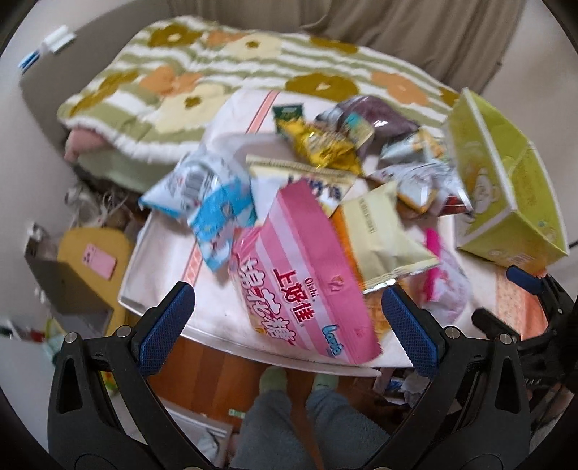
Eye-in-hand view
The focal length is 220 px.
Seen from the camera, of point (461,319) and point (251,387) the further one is point (251,387).
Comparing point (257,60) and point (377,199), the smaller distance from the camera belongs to point (377,199).
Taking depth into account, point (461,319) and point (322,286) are 26.9 centimetres apart.
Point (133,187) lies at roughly 68.9 centimetres from the camera.
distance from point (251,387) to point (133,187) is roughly 93.0 centimetres
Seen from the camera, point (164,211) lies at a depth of 18.9 centimetres.
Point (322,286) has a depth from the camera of 10.2 centimetres.
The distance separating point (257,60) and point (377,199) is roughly 89.2 centimetres.
